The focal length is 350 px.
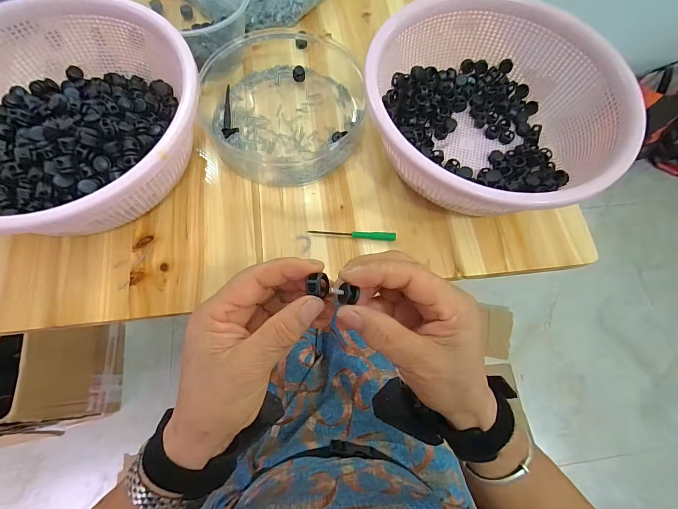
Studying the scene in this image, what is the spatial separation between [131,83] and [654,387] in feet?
5.251

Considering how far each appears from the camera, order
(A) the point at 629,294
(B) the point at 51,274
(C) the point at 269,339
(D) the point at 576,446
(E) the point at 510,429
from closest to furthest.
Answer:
(C) the point at 269,339 → (E) the point at 510,429 → (B) the point at 51,274 → (D) the point at 576,446 → (A) the point at 629,294

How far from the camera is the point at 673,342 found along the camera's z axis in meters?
1.200

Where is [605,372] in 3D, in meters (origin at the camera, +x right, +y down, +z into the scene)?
(0.894, 0.394, 1.162)

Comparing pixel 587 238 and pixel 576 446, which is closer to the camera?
pixel 587 238

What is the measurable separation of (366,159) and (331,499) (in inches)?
13.89

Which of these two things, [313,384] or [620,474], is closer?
[313,384]

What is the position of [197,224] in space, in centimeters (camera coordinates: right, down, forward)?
(-16.2, -3.5, 39.7)

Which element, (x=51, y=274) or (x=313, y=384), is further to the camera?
(x=313, y=384)

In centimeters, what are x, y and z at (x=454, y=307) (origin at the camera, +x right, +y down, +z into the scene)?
(7.1, 3.2, 21.2)

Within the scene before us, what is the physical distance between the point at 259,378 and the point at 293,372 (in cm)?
37.5

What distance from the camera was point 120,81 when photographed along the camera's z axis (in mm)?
425

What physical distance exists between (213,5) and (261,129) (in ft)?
0.747

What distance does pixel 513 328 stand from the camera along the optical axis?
114.3 cm

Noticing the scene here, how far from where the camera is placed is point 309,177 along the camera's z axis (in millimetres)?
418

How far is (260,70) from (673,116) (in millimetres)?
1499

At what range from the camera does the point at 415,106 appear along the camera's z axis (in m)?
0.441

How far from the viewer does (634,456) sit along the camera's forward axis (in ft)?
3.413

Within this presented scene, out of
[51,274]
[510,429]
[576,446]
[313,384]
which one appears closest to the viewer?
[510,429]

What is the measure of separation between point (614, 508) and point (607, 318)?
1.877 ft

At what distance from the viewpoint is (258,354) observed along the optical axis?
209 mm

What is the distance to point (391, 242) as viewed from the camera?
39.3 cm

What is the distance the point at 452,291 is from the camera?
21.3 centimetres
